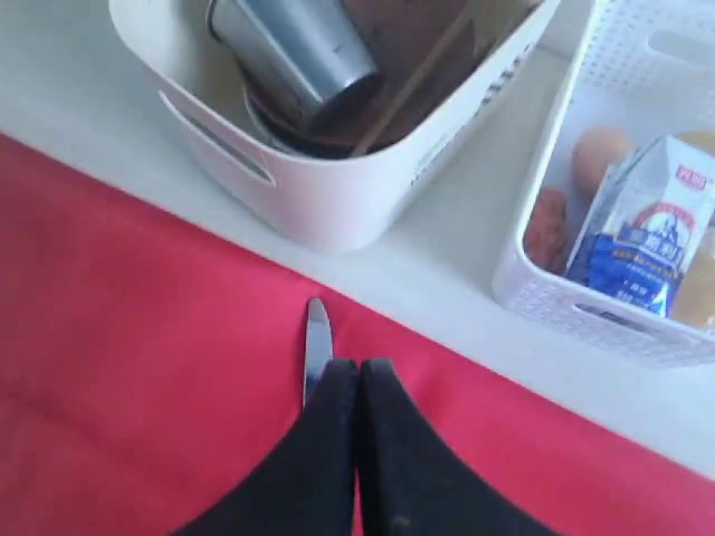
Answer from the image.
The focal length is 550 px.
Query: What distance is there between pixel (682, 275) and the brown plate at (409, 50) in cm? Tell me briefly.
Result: Pixel (682, 275) and the brown plate at (409, 50) are 20.4 centimeters apart.
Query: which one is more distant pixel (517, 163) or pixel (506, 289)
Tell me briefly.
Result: Between pixel (517, 163) and pixel (506, 289), the one lying at greater depth is pixel (517, 163).
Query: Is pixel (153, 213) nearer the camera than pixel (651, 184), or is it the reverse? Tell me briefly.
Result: Out of pixel (153, 213) and pixel (651, 184), closest to the camera is pixel (651, 184).
